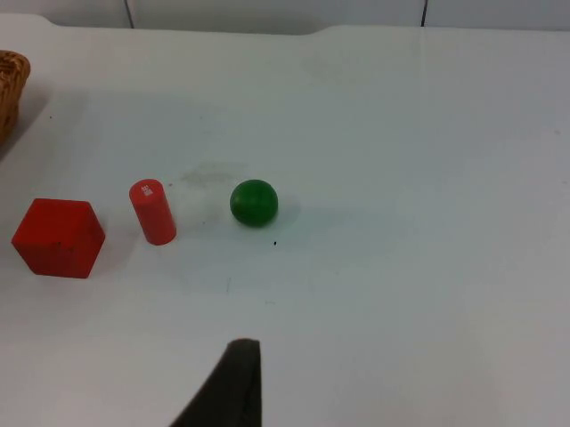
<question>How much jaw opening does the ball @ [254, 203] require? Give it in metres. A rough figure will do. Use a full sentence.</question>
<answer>Edge to edge, the ball @ [254, 203] spans 0.04 metres.</answer>
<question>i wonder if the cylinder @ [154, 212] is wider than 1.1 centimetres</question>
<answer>Yes</answer>
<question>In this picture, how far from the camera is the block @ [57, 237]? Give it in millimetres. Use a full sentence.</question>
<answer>From where the picture was taken, the block @ [57, 237] is about 438 millimetres away.</answer>
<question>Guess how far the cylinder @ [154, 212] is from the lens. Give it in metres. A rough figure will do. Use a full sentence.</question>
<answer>The distance between the lens and the cylinder @ [154, 212] is 0.46 metres.</answer>
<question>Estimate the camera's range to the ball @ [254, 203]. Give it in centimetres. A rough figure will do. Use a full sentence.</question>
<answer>The distance from the camera to the ball @ [254, 203] is 48 centimetres.</answer>
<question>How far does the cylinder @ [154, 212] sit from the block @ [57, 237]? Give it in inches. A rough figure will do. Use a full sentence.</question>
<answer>The real-world distance between the block @ [57, 237] and the cylinder @ [154, 212] is approximately 3 inches.</answer>
